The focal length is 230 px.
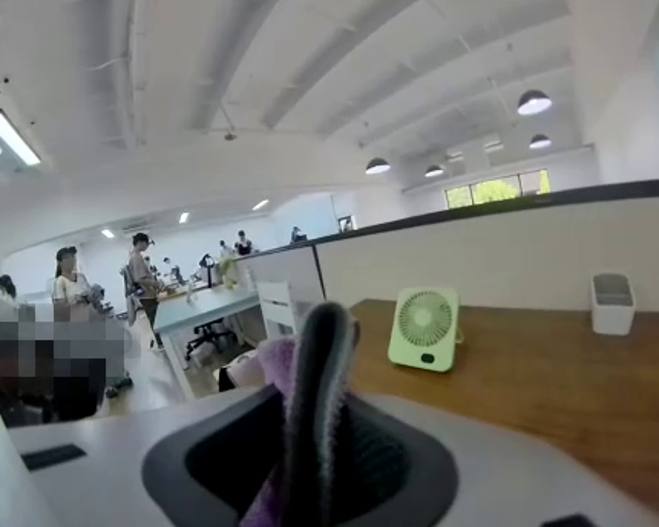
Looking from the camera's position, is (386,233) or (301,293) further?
(301,293)

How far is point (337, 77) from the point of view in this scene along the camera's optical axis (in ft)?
10.78

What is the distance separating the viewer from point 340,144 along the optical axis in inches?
208.44

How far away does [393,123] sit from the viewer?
476.3 centimetres

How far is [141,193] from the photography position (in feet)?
10.31

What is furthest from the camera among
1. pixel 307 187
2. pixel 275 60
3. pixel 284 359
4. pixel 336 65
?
pixel 307 187

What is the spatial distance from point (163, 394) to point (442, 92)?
20.526ft

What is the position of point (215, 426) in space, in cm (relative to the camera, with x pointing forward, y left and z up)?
(6.0, 3.6, -5.3)

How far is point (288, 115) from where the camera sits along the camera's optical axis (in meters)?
4.05

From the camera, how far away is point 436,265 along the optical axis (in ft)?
2.29

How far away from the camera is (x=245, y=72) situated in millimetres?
2688

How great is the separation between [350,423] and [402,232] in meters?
0.74

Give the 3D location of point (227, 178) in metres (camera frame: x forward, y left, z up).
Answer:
(3.971, 1.905, 1.633)

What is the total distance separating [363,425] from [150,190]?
15.124 ft

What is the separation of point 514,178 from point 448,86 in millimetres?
2606

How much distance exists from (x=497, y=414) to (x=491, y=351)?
176 millimetres

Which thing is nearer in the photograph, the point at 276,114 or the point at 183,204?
the point at 183,204

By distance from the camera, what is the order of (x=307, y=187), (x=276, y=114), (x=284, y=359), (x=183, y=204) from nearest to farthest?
(x=284, y=359) → (x=183, y=204) → (x=276, y=114) → (x=307, y=187)

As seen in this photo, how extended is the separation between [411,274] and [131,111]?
3.85 m

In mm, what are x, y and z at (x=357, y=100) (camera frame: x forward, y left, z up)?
(3982, -597, 3179)

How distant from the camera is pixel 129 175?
2994 mm

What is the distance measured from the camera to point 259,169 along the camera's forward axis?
4301 mm
